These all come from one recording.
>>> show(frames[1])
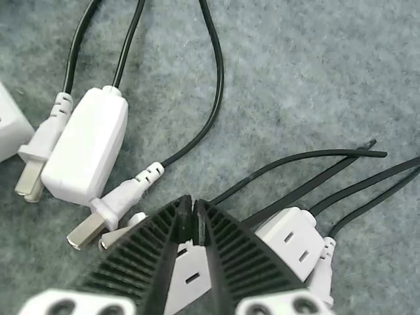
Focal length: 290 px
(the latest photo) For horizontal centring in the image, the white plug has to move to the right.
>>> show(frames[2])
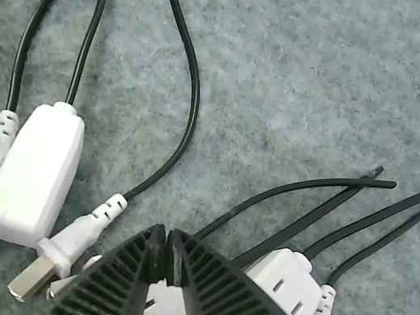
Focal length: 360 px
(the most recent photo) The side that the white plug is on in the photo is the left.
